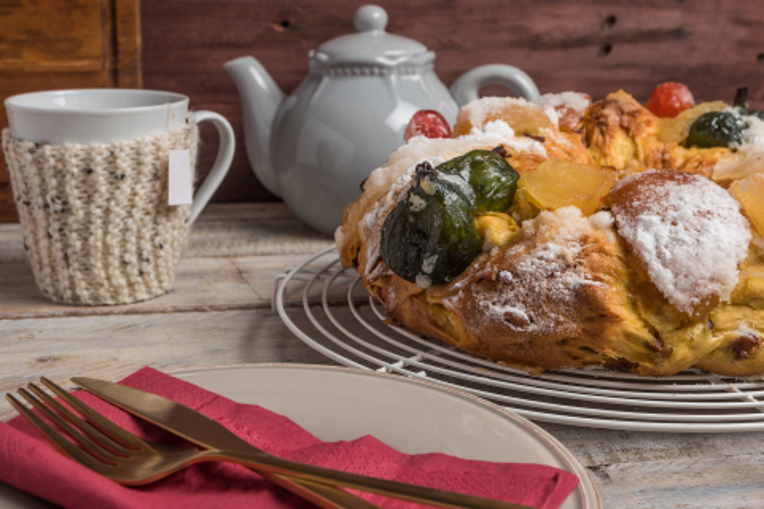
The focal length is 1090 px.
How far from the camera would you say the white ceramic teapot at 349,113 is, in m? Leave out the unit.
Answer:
0.64
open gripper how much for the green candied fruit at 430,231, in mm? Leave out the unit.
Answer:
40
